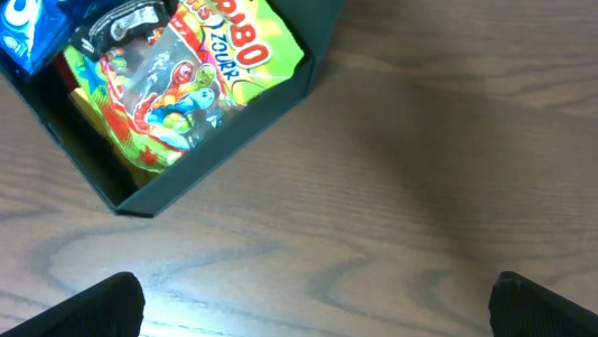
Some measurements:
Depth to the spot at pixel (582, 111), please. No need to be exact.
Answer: About 37cm.
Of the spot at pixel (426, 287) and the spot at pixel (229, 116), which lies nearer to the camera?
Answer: Pretty sure it's the spot at pixel (229, 116).
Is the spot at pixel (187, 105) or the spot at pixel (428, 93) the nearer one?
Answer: The spot at pixel (187, 105), it seems.
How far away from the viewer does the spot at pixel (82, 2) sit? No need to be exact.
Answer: The spot at pixel (82, 2) sits about 27cm away.
